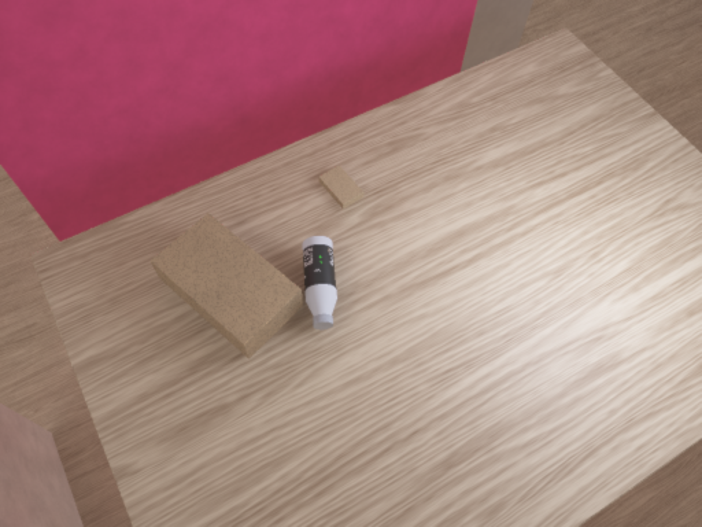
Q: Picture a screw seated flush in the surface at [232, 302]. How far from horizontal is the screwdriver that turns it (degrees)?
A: 90
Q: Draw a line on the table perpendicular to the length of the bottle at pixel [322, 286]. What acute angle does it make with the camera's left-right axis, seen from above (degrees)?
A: 8
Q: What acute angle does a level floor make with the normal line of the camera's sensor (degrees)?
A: 61
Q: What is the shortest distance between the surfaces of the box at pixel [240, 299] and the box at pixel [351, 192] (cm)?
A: 17.9
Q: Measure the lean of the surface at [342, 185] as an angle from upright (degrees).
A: 90
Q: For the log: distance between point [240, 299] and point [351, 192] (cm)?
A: 28.4
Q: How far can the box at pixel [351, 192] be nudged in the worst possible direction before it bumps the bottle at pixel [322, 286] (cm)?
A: 8.4
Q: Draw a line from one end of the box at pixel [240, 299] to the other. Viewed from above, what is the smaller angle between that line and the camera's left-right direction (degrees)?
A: 41
